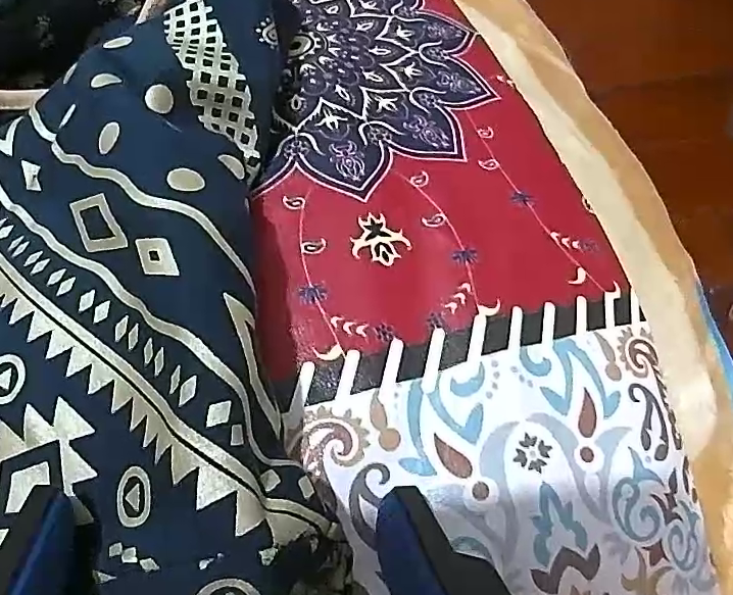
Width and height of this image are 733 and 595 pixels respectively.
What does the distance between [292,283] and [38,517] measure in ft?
0.25

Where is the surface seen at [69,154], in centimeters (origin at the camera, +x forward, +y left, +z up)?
(14.3, 7.3, 3.8)

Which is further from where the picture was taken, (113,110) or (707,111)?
(707,111)

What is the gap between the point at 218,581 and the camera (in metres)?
0.09

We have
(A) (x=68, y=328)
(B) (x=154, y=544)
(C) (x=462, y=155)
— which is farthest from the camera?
(C) (x=462, y=155)

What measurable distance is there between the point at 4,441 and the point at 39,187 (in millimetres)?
67

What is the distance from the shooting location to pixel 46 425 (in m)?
0.11

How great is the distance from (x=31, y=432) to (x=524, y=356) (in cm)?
11.0

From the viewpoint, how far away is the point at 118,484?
0.344 feet

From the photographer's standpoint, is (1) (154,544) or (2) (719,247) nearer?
(1) (154,544)

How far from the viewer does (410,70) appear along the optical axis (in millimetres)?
187

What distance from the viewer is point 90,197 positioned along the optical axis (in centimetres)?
13.7

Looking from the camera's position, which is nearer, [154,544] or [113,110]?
[154,544]

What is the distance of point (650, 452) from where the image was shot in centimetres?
13.6

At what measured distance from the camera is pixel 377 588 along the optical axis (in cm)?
11.4

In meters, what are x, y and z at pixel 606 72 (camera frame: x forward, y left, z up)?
(0.942, -0.410, 0.365)

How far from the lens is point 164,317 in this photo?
4.70 inches

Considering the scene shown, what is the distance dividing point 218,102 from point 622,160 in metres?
0.15

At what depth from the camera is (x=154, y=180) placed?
0.13 metres

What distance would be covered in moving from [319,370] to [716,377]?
0.13 meters

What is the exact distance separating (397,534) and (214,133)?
10.2 cm

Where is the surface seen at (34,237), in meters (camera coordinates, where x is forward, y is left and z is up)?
(0.138, 0.080, 0.016)

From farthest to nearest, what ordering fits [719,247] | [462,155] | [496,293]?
[719,247] > [462,155] > [496,293]
